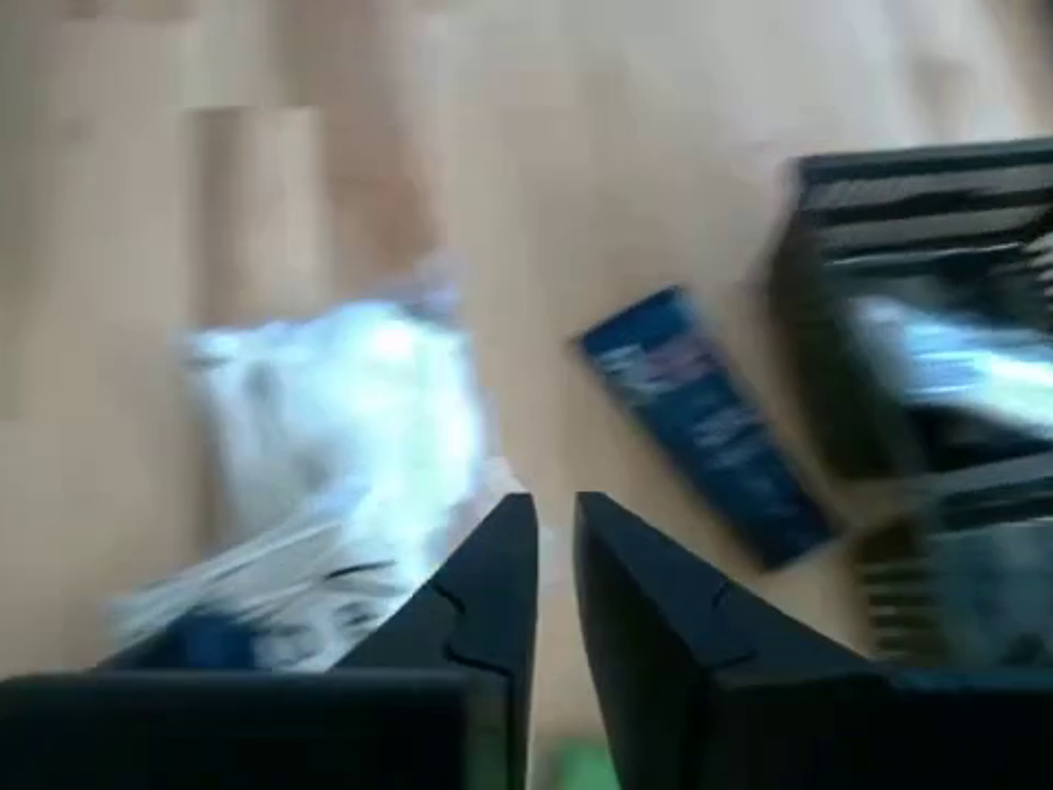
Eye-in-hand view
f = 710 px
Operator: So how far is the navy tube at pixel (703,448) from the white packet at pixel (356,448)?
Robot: 113 millimetres
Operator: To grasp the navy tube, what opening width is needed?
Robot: 35 millimetres
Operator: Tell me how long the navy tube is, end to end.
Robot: 101 millimetres
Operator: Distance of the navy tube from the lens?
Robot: 236 millimetres
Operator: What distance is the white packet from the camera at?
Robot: 203 millimetres
